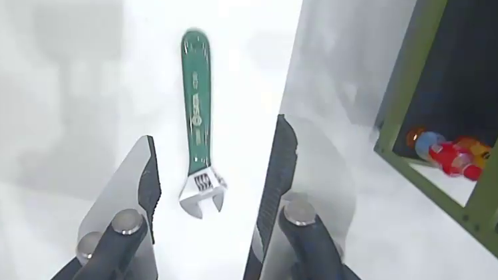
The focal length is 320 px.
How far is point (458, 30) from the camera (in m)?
0.676
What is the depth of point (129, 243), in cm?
8.1
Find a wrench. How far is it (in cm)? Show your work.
Location: (198, 117)
Edges: (201, 218), (205, 34)
Size in the image = √((205 - 201)² + (218 - 34)²) = 184 px
True size ≈ 15.6 cm
Distance = focal length × true size / size in the image = 320 × 15.6 / 184 = 27.1 cm
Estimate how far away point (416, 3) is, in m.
0.789
